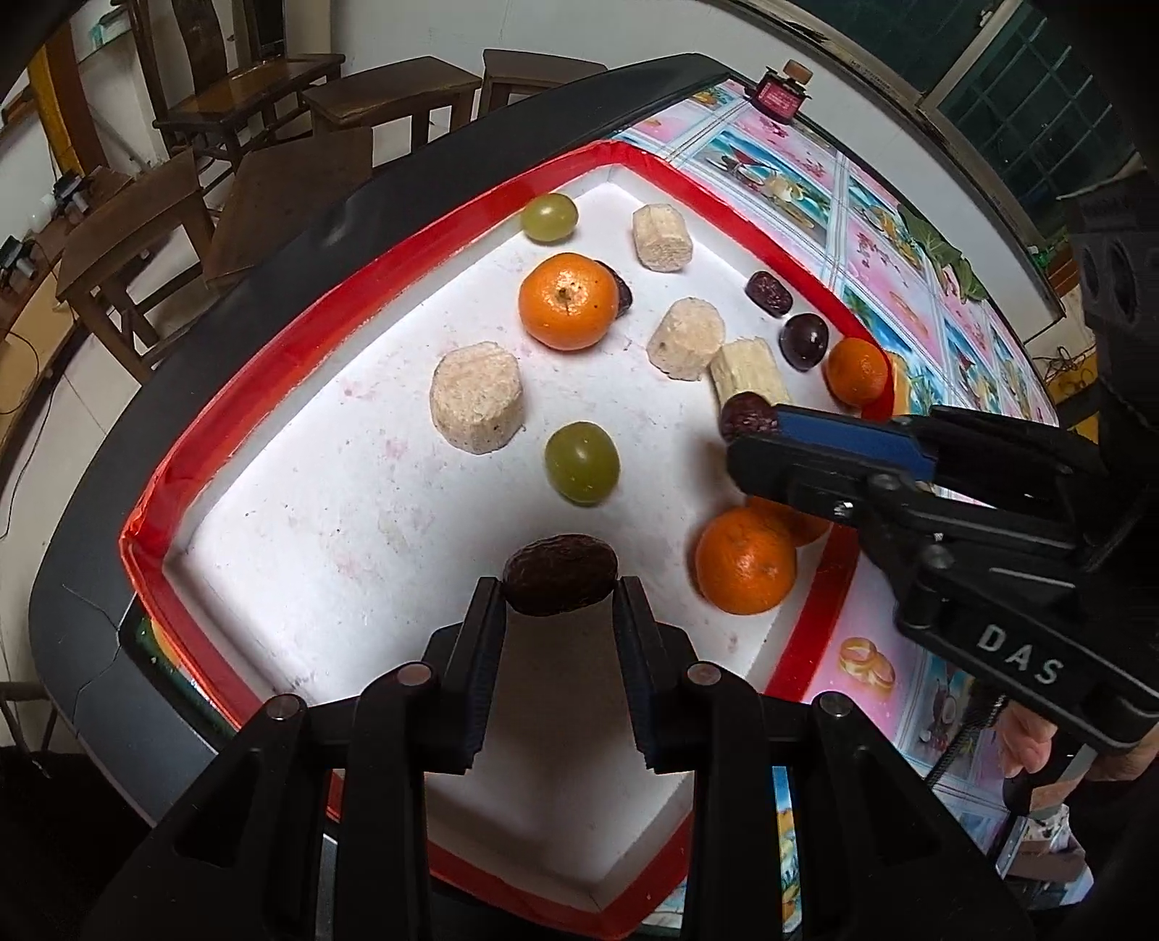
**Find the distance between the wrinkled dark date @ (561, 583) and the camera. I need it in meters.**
0.117 meters

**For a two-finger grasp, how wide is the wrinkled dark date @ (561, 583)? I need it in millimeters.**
22 millimeters

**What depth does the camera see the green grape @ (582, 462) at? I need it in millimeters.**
137 millimeters

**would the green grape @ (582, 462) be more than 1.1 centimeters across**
yes

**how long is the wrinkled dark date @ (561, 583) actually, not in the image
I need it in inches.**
1.2 inches

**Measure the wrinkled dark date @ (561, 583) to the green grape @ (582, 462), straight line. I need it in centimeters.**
3.9 centimeters

